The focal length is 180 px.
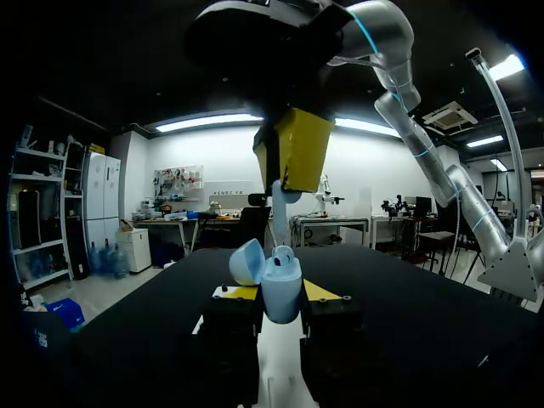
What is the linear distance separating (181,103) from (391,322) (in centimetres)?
378.6

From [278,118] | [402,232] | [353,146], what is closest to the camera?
[278,118]

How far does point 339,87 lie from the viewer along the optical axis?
2613 mm

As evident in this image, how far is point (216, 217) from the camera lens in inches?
98.75

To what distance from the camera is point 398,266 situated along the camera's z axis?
416mm

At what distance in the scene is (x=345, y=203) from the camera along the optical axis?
10.303 feet

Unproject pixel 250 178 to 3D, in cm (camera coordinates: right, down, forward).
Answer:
(-59.7, -62.7, 305.2)

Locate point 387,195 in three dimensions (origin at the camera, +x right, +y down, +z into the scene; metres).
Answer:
(2.086, -0.385, 3.212)

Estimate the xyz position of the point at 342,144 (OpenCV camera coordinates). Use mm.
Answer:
(1138, -1363, 3182)

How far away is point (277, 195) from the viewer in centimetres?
9.1

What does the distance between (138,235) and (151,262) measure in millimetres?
568

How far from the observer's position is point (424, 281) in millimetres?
293

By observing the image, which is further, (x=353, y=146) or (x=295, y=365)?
(x=353, y=146)

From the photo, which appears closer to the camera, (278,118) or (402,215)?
(278,118)

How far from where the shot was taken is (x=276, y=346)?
0.17 metres

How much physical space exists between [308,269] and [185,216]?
8.893 ft

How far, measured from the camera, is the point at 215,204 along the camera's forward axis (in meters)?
2.96

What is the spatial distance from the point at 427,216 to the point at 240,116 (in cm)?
350.7

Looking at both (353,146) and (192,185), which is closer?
(192,185)

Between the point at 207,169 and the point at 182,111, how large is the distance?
1.26 metres

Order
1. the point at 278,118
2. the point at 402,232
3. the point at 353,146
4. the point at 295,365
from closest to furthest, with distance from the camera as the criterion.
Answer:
the point at 278,118, the point at 295,365, the point at 402,232, the point at 353,146

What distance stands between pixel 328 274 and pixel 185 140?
3.65 m

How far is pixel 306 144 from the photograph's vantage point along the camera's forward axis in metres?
0.08
